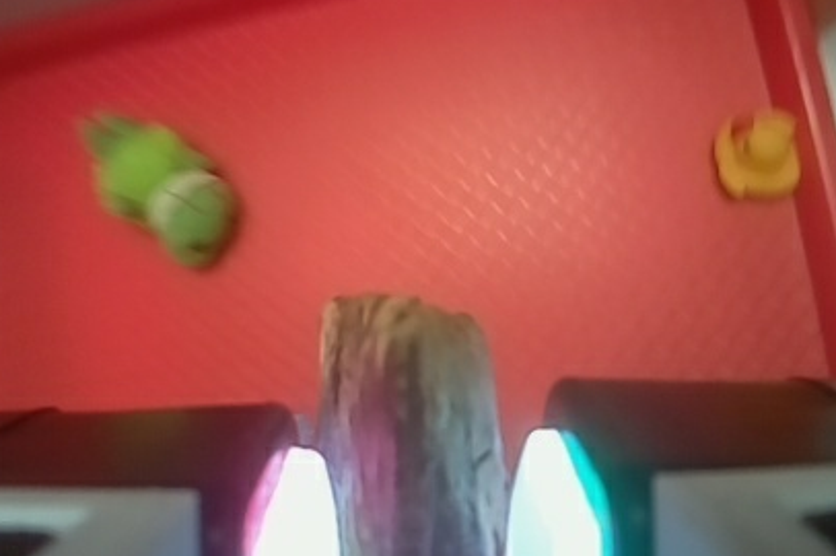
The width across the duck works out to 0.028 m.
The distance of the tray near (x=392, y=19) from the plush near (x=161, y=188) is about 0.117 m.
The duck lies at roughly 0.241 m from the camera.
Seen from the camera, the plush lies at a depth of 0.268 m.
